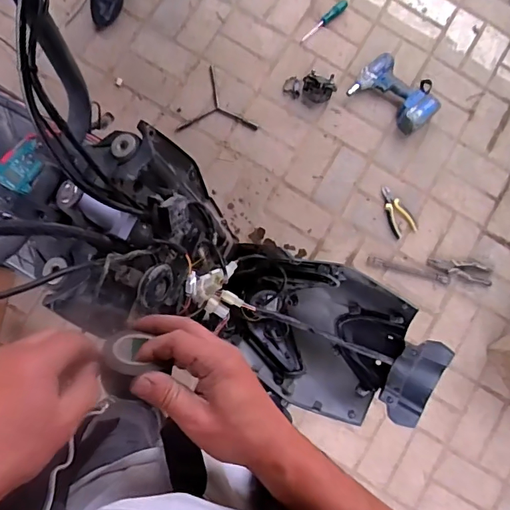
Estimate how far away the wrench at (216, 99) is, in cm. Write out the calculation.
Opposite edges: (176, 128), (258, 127)
Actual size across the line of sight: about 24.6 cm
Apparent size = sqrt((258 - 176)^2 + (128 - 127)^2) = 82 px
Focal length: about 450 px
Distance = focal length * actual size / apparent size = 450 * 24.6 / 82 = 135.0 cm
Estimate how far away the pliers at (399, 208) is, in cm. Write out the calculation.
Opposite edges: (381, 188), (402, 235)
Actual size across the line of sight: about 16.0 cm
Apparent size = sqrt((402 - 381)^2 + (235 - 188)^2) = 51 px
Distance = focal length * actual size / apparent size = 450 * 16.0 / 51 = 141.2 cm
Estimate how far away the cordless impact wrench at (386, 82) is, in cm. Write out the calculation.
Opposite edges: (362, 69), (432, 117)
Actual size across the line of sight: about 25.8 cm
Apparent size = sqrt((432 - 362)^2 + (117 - 69)^2) = 85 px
Distance = focal length * actual size / apparent size = 450 * 25.8 / 85 = 136.6 cm
